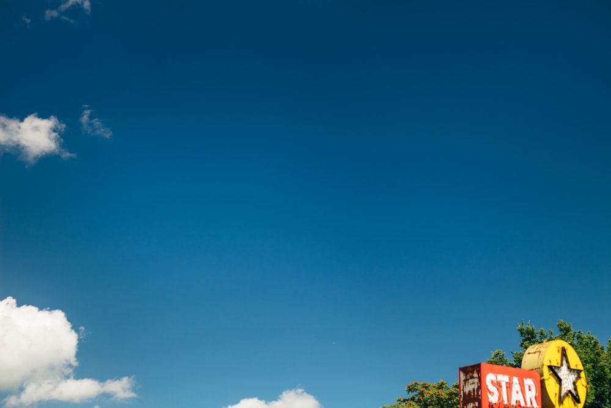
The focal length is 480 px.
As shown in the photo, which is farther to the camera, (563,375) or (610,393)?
(610,393)

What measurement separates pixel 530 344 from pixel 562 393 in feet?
71.2

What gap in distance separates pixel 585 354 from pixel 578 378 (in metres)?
18.2

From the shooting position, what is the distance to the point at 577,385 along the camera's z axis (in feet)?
86.0

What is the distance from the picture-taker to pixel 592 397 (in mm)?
39188

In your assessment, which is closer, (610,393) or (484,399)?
(484,399)

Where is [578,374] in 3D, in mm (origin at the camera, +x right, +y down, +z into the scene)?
(15202, 9465, 26500)

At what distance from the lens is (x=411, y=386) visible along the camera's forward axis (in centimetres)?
5119

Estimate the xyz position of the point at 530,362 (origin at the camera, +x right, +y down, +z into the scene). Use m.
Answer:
(12.15, 8.54, 25.67)

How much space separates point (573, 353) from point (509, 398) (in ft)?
22.2

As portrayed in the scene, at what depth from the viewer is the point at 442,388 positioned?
49938mm

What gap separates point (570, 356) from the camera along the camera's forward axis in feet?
87.1

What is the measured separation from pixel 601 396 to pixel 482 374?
26.1 m

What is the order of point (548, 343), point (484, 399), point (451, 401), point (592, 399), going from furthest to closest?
point (451, 401) → point (592, 399) → point (548, 343) → point (484, 399)

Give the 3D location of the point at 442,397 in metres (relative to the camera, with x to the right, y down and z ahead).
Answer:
(13.67, 19.32, 47.59)

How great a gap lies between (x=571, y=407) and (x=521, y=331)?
21784 millimetres

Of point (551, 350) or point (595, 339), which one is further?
point (595, 339)

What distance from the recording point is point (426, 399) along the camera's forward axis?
1918 inches

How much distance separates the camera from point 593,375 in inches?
1606

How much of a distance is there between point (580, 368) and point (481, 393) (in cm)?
874

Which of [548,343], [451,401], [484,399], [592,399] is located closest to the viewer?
[484,399]

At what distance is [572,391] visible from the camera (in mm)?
25688

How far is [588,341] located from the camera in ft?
142
